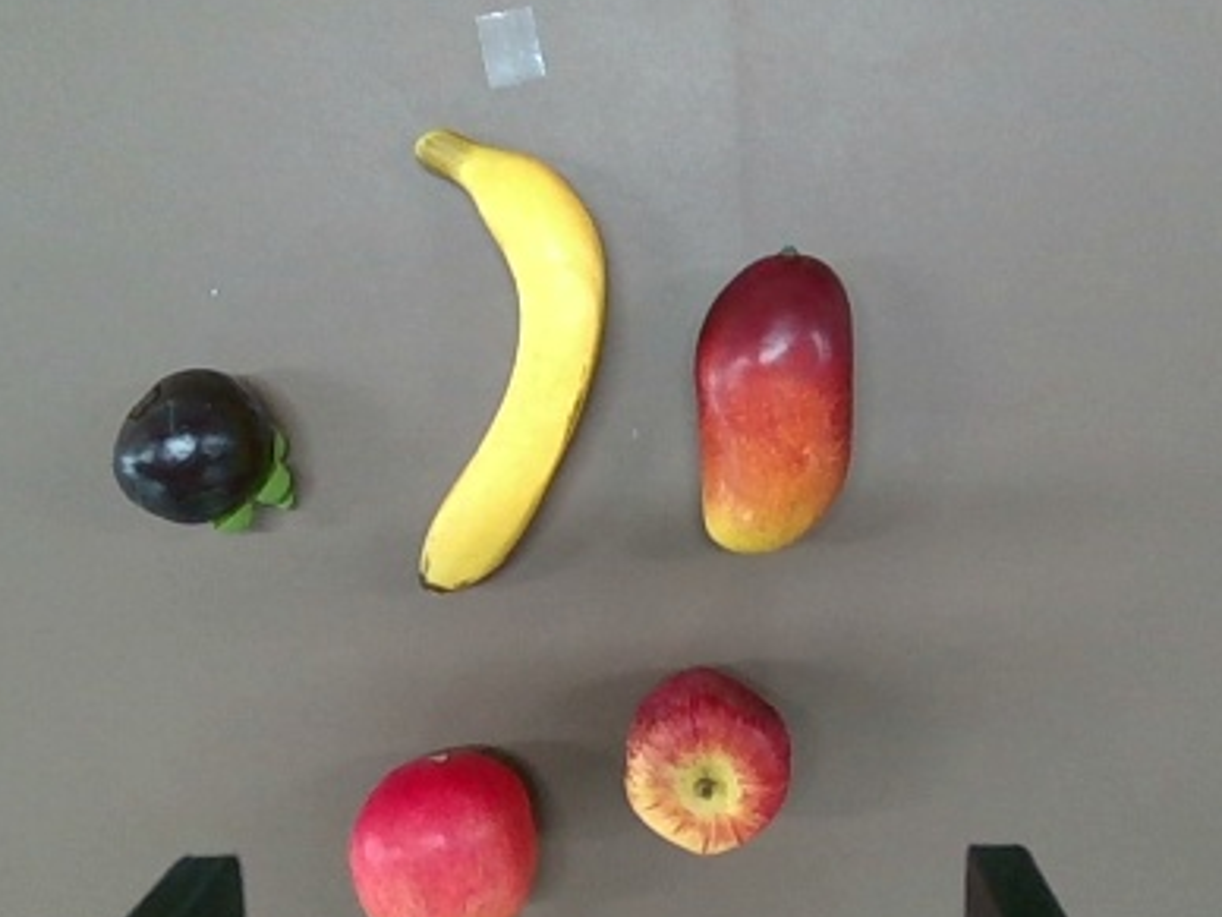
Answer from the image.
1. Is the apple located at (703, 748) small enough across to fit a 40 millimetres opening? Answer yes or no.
No.
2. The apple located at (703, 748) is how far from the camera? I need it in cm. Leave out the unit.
48.4
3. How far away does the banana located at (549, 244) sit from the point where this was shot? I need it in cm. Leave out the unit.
48.4
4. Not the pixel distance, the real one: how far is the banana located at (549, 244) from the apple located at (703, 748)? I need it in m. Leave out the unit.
0.209
